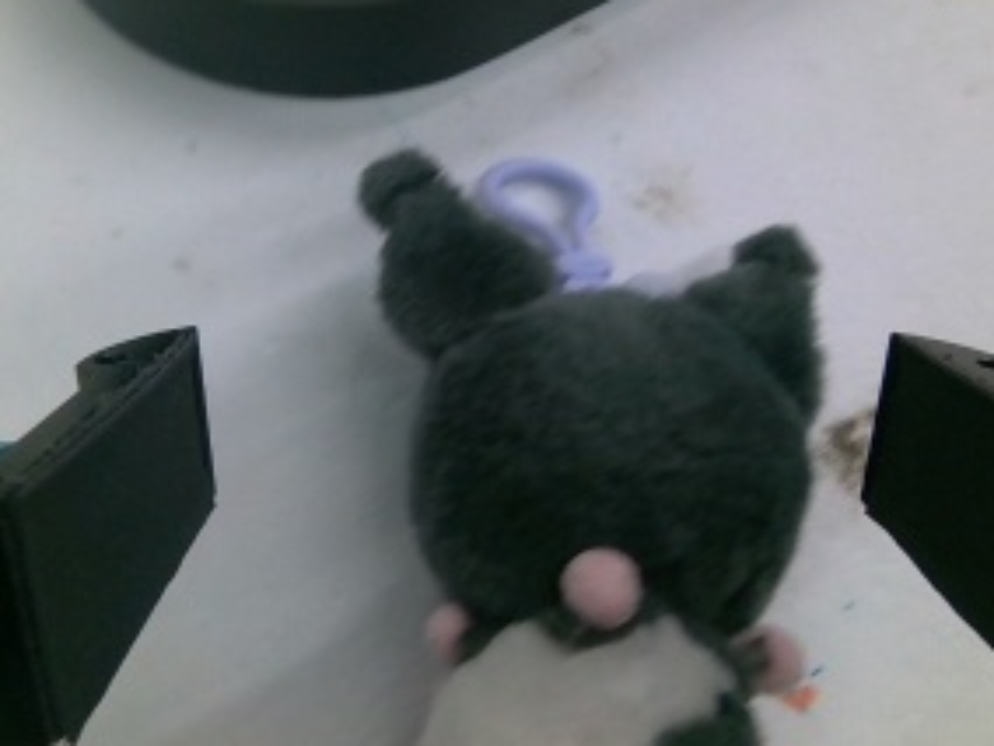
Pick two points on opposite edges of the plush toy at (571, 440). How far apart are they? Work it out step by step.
True span: about 6.1 cm
Edges: (415, 437), (804, 446)
Apparent span = sqrt((804 - 415)^2 + (446 - 437)^2) = 389 px
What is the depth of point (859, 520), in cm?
16.2
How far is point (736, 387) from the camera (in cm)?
11.6
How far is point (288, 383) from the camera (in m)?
0.160
